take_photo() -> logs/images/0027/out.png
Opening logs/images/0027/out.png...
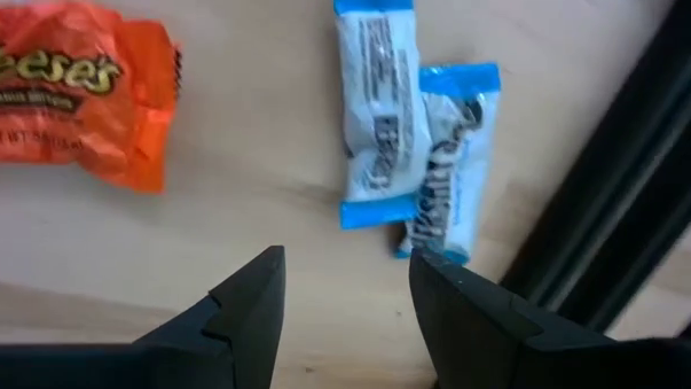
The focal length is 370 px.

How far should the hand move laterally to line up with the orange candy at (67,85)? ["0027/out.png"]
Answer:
3.3 inches to the left
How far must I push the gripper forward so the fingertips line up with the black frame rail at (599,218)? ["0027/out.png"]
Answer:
About 2.6 inches
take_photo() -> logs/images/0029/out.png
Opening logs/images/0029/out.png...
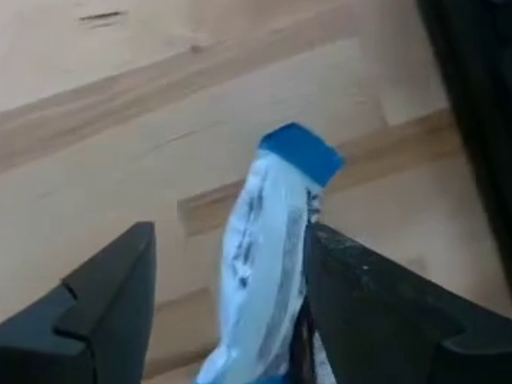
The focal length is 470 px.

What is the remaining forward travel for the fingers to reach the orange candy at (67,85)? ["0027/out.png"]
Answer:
About 0.6 inches
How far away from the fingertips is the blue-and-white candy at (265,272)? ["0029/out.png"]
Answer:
About 0.9 inches
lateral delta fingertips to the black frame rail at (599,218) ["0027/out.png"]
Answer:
4.8 inches to the right
